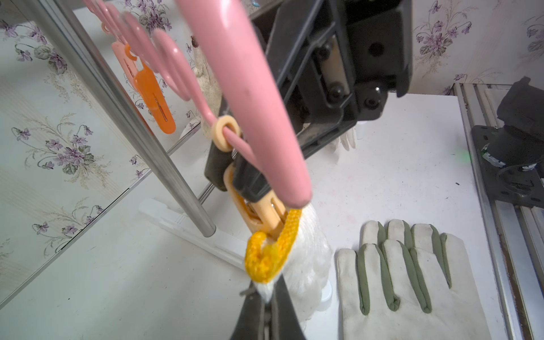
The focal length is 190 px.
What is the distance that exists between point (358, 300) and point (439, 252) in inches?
5.53

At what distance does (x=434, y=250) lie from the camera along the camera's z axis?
0.280 m

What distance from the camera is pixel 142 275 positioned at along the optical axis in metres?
0.339

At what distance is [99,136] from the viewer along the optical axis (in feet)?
1.527

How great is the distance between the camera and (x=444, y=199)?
33.9 centimetres

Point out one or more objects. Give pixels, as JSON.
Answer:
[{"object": "yellow cuff", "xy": [267, 254]}, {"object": "pink hanger", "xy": [250, 88]}, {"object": "orange clip", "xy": [155, 99]}]

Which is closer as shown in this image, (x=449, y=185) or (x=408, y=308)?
(x=408, y=308)

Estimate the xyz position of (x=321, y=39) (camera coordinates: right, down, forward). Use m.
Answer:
(0.021, -0.047, 0.075)

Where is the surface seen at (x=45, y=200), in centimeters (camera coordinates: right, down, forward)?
(-47.2, 6.5, 40.2)

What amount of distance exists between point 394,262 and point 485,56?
625 millimetres

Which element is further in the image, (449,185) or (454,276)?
(449,185)

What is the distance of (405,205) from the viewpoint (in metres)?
0.344

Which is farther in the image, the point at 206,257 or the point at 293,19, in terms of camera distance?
the point at 206,257

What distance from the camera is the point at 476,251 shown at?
279 mm

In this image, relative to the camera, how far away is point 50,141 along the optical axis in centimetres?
39.7

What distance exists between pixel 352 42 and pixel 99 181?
1.997ft

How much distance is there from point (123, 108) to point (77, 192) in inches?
17.28

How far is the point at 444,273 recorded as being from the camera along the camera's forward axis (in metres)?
0.259
